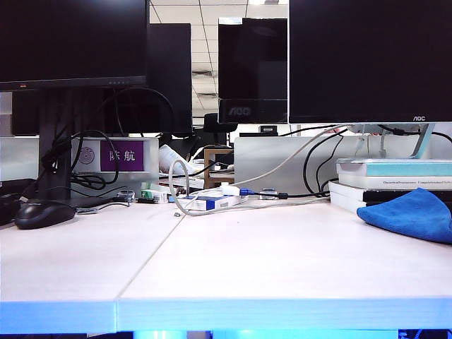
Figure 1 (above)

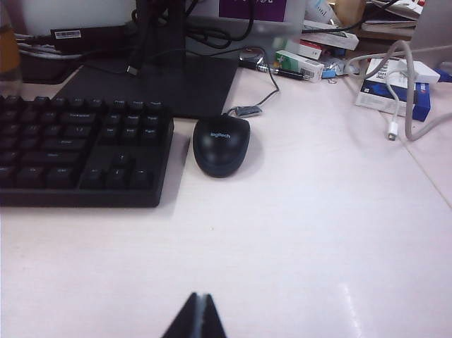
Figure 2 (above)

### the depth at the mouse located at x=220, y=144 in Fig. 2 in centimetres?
32.1 centimetres.

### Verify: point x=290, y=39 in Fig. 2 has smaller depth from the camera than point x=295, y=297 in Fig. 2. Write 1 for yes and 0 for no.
0

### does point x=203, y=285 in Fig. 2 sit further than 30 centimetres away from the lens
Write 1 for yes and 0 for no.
0

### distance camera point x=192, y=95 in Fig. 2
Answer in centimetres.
45.4 centimetres.

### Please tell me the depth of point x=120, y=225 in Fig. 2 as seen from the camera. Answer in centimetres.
27.0 centimetres.

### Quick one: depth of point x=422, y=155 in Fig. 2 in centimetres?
38.3 centimetres.

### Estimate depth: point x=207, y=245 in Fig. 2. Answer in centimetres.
25.9 centimetres.

